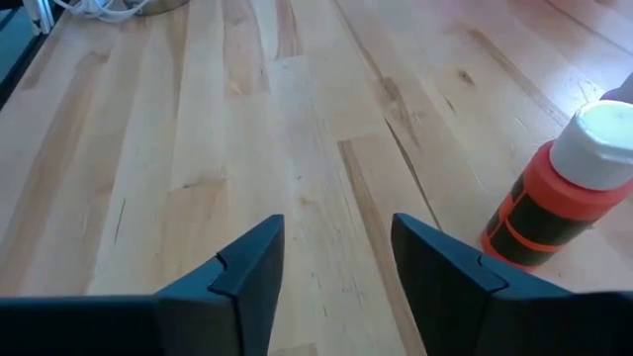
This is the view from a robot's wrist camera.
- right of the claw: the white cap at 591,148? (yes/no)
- Yes.
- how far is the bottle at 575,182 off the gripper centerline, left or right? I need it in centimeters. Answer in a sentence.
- Seen from the wrist camera, the bottle at 575,182 is offset from the fingertips by 8.8 cm to the right.
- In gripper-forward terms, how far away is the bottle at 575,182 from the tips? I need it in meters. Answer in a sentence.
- Only counting the approach direction, the bottle at 575,182 is forward of the fingertip plane by 0.016 m.
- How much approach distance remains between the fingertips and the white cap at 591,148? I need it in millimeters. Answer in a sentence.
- The approach depth from the fingertips to the white cap at 591,148 is about 10 mm.
